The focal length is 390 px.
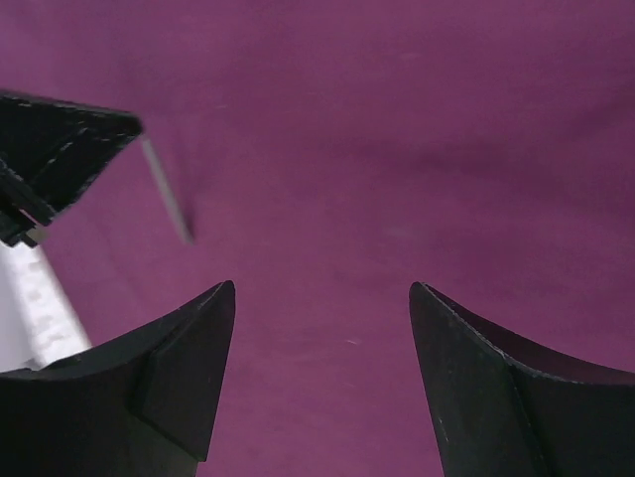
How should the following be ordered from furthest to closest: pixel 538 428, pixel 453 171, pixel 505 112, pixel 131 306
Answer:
1. pixel 131 306
2. pixel 453 171
3. pixel 505 112
4. pixel 538 428

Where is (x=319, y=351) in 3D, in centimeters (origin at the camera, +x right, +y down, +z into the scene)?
(-0.4, 8.1, 29.6)

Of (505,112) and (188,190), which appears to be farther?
(188,190)

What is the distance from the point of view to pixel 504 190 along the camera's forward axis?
191 mm

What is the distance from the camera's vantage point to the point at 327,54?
0.216 metres

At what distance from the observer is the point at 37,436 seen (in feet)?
0.171

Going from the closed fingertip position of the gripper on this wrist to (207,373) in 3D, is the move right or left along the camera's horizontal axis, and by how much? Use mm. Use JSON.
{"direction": "left", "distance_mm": 33}

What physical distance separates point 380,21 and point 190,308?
169 millimetres

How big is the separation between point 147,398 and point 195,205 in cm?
25.8

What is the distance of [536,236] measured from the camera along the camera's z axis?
7.51 inches

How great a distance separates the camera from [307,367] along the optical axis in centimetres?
31.0

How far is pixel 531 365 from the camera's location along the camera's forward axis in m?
0.072

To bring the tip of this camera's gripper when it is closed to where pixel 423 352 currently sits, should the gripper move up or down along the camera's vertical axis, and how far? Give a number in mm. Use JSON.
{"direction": "down", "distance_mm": 18}

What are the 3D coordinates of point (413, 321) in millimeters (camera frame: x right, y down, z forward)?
(33, 29, 146)

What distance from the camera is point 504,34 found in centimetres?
17.0

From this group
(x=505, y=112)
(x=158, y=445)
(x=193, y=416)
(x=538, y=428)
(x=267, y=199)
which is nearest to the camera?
(x=538, y=428)

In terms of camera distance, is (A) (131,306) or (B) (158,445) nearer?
(B) (158,445)

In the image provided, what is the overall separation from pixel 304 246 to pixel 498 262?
12.5 centimetres

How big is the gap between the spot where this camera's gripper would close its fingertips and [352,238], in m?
0.102

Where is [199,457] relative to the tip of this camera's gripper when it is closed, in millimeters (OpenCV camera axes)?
(-34, 42, -41)

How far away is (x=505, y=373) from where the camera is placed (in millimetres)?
71

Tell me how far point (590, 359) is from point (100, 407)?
0.220 m

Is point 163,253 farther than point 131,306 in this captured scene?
No

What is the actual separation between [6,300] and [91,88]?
0.482m

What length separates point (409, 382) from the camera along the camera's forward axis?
0.261 meters

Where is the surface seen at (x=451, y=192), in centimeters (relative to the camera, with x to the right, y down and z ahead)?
(6.7, -2.8, 20.6)

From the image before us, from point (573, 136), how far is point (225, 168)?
0.710 ft
